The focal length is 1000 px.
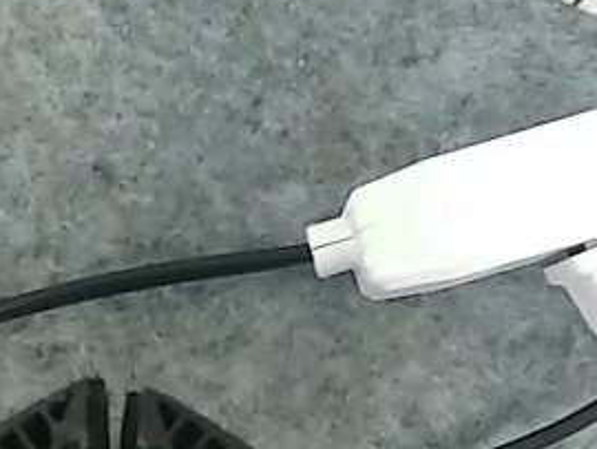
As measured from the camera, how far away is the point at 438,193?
162 millimetres

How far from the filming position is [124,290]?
6.92 inches

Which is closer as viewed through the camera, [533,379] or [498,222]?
[498,222]

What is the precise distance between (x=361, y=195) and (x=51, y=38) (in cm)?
6.7

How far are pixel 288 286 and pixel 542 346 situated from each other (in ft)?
0.156

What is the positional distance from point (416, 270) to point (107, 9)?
0.077 m

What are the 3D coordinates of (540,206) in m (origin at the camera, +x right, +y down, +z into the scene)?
(0.037, -0.003, 0.161)

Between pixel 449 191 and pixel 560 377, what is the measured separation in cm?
5.0

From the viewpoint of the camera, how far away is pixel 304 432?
179 mm

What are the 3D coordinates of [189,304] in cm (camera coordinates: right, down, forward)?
(-2.0, 1.4, 17.9)

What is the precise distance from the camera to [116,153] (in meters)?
0.182

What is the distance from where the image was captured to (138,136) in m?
0.184

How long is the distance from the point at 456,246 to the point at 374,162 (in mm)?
36

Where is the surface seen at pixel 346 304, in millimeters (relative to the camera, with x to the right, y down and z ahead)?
(9, 14, 185)

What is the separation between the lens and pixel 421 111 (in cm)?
19.6

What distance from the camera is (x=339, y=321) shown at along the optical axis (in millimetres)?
184

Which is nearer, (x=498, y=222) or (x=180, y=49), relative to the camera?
(x=498, y=222)

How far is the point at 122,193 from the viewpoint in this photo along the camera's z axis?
0.181m

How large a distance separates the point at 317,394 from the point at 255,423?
0.040 feet

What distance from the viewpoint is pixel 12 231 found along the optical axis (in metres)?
0.176
